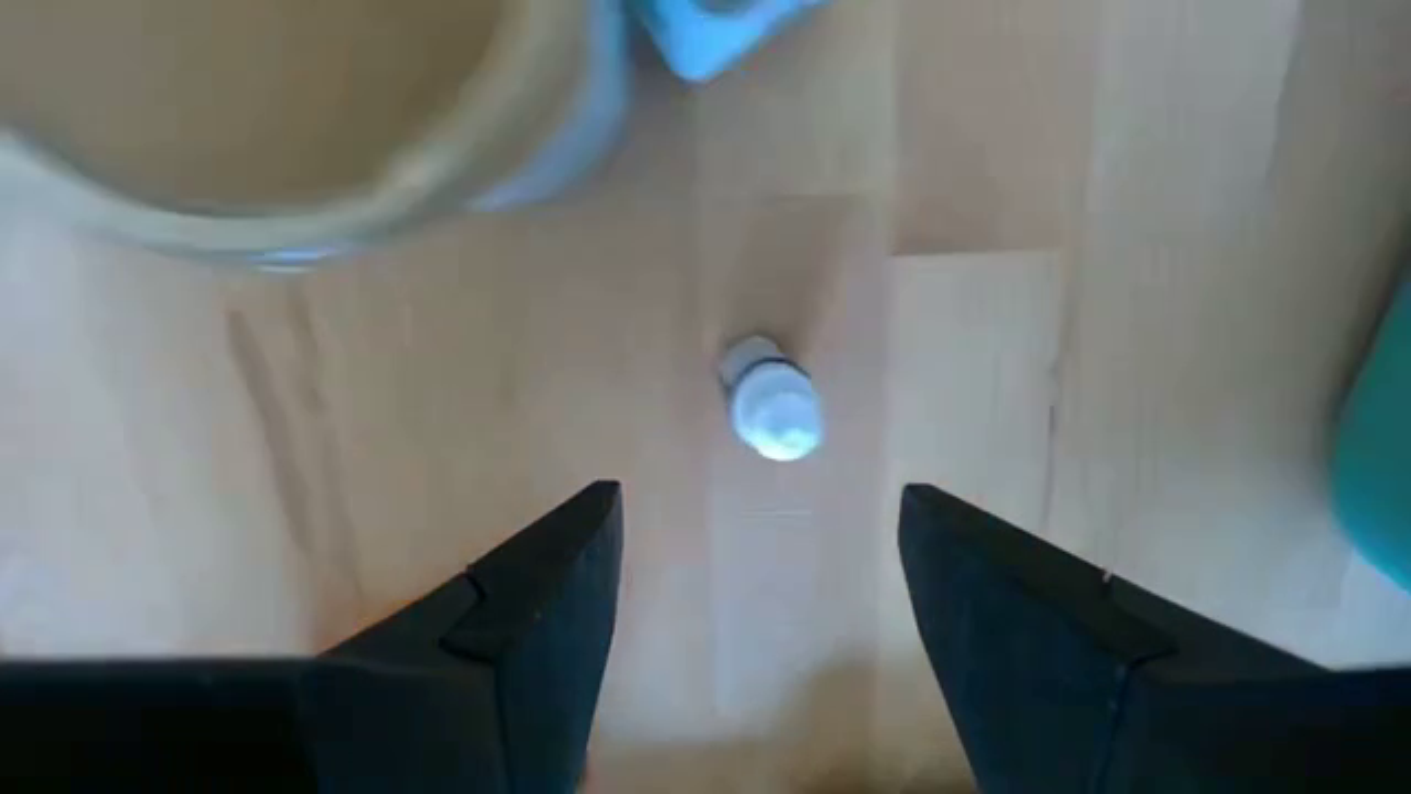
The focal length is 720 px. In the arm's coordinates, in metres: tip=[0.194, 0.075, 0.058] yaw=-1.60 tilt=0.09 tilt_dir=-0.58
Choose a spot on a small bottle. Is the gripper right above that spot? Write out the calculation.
Small bottle: at (772, 395)
Where the gripper would land: (747, 434)
Gap right in the picture ~ 0.005 m
Gap up in the picture ~ 0.008 m
Picture right, in the arm's axes = (cos(yaw), sin(yaw)) = (cos(-1.60), sin(-1.60)) = (-0.029, -1.000)
Picture up, in the arm's axes = (-sin(yaw), cos(yaw)) = (1.000, -0.029)
Move = gap right * picture right + gap up * picture up = 0.005 * (-0.029, -1.000) + 0.008 * (1.000, -0.029) = (0.008, -0.005) m
Target = tip + move = (0.194, 0.075) + (0.008, -0.005) = (0.202, 0.070) m
Distance to move = sqrt(0.008**2 + (-0.005)**2) = 0.009 m
Lined up (within 0.02 m)? 0.009 < 0.02, so yes
